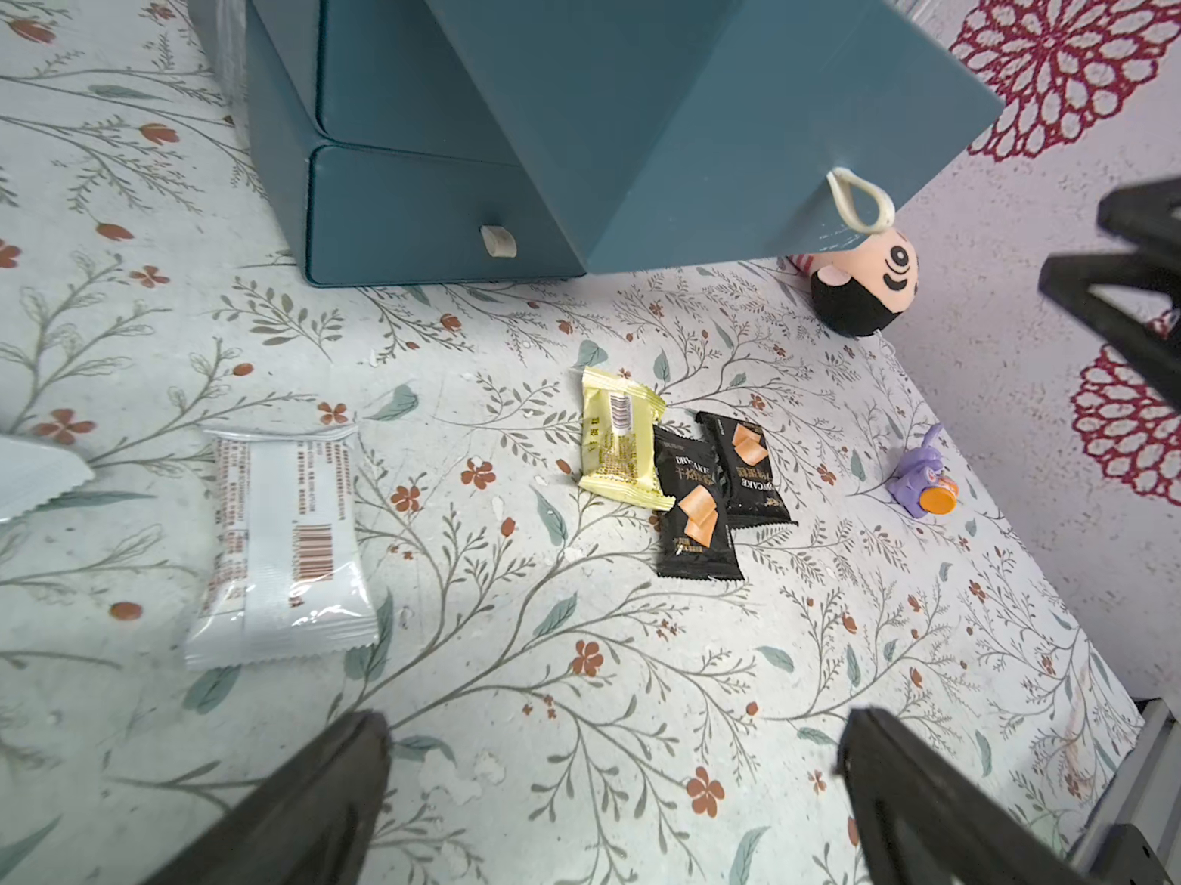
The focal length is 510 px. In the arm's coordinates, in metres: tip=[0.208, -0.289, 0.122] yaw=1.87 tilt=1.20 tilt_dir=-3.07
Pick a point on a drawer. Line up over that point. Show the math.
Drawer: pixel (681, 156)
Where the gripper would land: (462, 799)
Error right in the image ≈ -0.019 m (measured parallel to the ground, though from here the point appears right of the landing spot)
Error up in the image ≈ 0.092 m
Image right, in the arm's axes = (cos(yaw), sin(yaw)) = (cos(1.87), sin(1.87)) = (-0.295, 0.956)
Image up, in the arm's axes = (-sin(yaw), cos(yaw)) = (-0.956, -0.295)
Move = error right × image right + error up × image up = -0.019 × (-0.295, 0.956) + 0.092 × (-0.956, -0.295) = (-0.082, -0.045) m
New position = tip + move = (0.208, -0.289) + (-0.082, -0.045) = (0.126, -0.334) m
Length of the move = √((-0.082)² + (-0.045)²) = 0.094 m
Lined up before moving (within 0.02 m)? 0.094 ≥ 0.02, so no
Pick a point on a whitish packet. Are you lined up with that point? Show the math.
Whitish packet: pixel (288, 602)
Where the gripper would land: (462, 799)
Error right in the image ≈ -0.070 m
Error up in the image ≈ 0.049 m
Image right, in the arm's axes = (cos(yaw), sin(yaw)) = (cos(1.87), sin(1.87)) = (-0.295, 0.956)
Image up, in the arm's axes = (-sin(yaw), cos(yaw)) = (-0.956, -0.295)
Move = error right × image right + error up × image up = -0.070 × (-0.295, 0.956) + 0.049 × (-0.956, -0.295) = (-0.026, -0.081) m
New position = tip + move = (0.208, -0.289) + (-0.026, -0.081) = (0.182, -0.370) m
Length of the move = √((-0.026)² + (-0.081)²) = 0.085 m
Lined up (within 0.02 m)? 0.085 ≥ 0.02, so no
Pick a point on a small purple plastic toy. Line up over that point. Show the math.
Small purple plastic toy: pixel (918, 486)
Where the gripper would land: (462, 799)
Error right in the image ≈ 0.329 m
Error up in the image ≈ 0.216 m
Image right, in the arm's axes = (cos(yaw), sin(yaw)) = (cos(1.87), sin(1.87)) = (-0.295, 0.956)
Image up, in the arm's axes = (-sin(yaw), cos(yaw)) = (-0.956, -0.295)
Move = error right × image right + error up × image up = 0.329 × (-0.295, 0.956) + 0.216 × (-0.956, -0.295) = (-0.304, 0.251) m
New position = tip + move = (0.208, -0.289) + (-0.304, 0.251) = (-0.096, -0.038) m
Length of the move = √((-0.304)² + 0.251²) = 0.394 m
Lined up before moving (within 0.02 m)? 0.394 ≥ 0.02, so no
